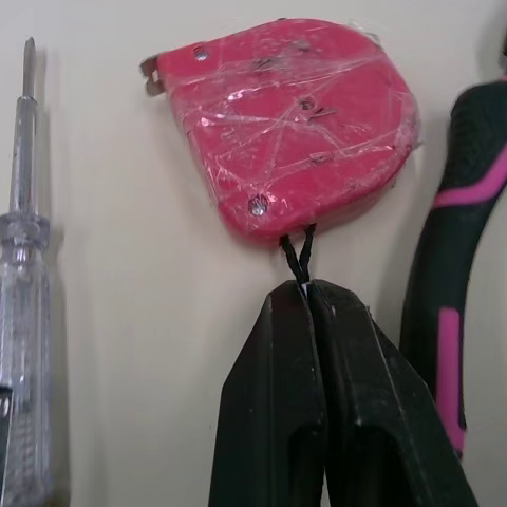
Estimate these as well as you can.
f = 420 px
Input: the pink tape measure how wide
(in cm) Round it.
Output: 6 centimeters
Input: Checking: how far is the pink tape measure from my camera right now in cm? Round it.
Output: 10 centimeters
